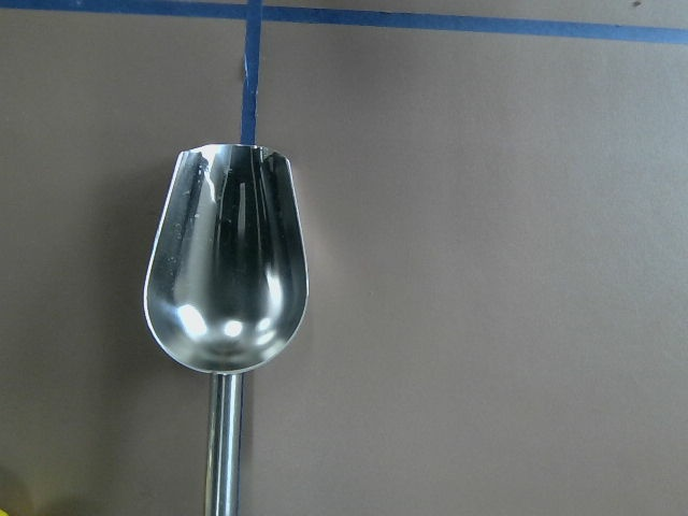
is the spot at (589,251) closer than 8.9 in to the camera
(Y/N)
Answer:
N
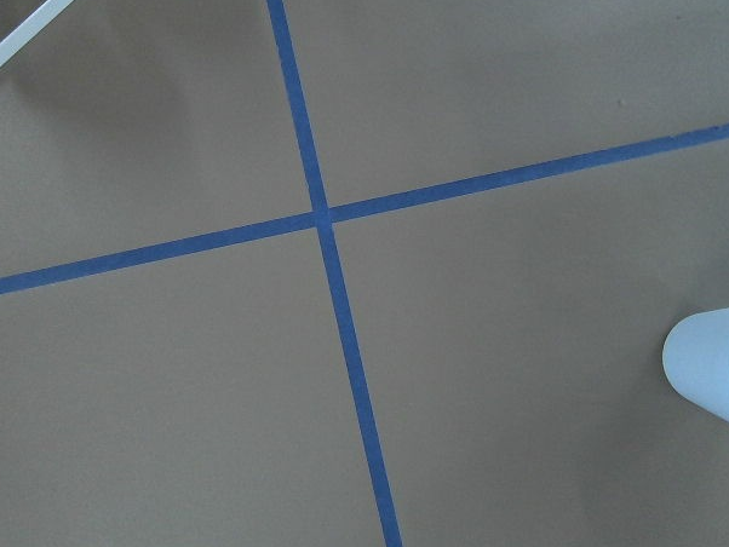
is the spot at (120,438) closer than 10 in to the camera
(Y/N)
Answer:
N
